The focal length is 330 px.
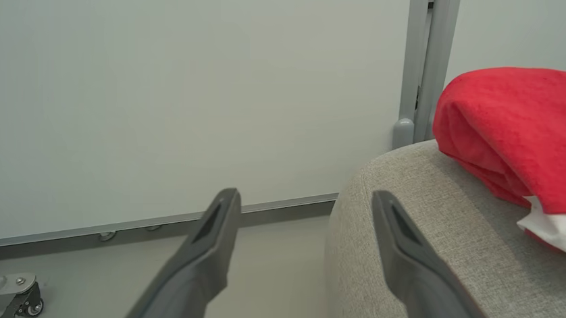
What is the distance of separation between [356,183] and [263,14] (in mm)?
305

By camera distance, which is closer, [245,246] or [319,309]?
[319,309]

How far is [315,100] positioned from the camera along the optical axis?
22.75 inches

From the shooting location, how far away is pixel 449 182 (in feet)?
0.910

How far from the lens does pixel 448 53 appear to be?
54.8 centimetres

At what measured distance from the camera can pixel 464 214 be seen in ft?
0.802

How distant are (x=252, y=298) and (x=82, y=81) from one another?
0.460m

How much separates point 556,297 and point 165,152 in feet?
1.889

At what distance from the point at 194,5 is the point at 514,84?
16.72 inches

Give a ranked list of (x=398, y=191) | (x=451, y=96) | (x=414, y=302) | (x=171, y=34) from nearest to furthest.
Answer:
(x=414, y=302), (x=451, y=96), (x=398, y=191), (x=171, y=34)

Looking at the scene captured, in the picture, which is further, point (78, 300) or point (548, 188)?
point (78, 300)

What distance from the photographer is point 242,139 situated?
0.608 meters

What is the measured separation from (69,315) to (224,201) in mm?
690

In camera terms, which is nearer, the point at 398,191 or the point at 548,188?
the point at 548,188

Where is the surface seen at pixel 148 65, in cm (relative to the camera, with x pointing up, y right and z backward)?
(14.6, -20.9, -52.7)

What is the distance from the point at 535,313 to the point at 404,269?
16.0cm

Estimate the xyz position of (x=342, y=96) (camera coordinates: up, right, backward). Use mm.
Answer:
(109, 105, -577)

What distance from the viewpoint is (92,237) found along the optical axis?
30.44 inches

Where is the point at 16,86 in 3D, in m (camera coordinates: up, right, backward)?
(0.115, -0.419, -0.525)

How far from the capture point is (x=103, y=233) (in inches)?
29.82

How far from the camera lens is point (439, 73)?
56.6 centimetres

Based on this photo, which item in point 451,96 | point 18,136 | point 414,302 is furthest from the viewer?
point 18,136

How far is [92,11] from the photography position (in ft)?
1.575
